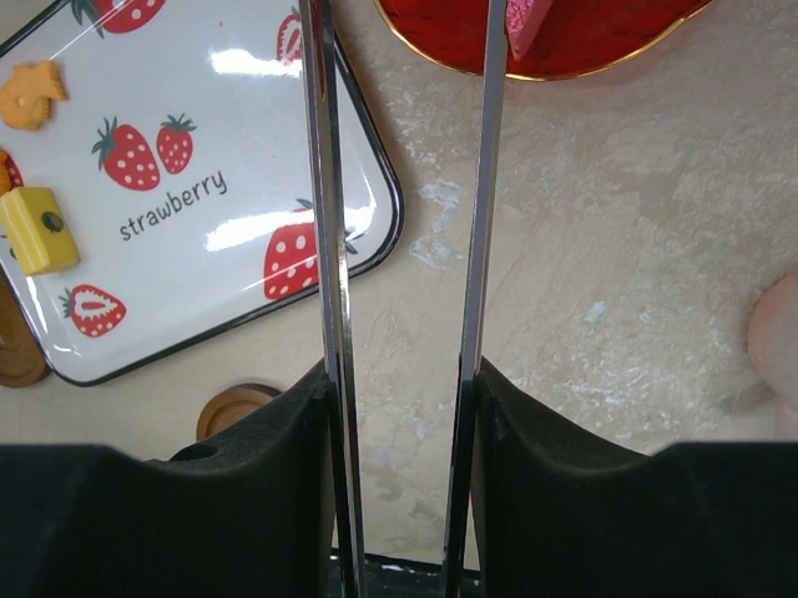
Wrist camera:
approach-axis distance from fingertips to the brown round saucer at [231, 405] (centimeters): 10.1
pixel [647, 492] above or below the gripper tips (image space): below
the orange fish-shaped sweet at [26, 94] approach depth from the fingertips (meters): 0.278
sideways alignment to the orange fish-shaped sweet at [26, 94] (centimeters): left by 29.0
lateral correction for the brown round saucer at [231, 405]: left
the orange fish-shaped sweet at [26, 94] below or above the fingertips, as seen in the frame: above
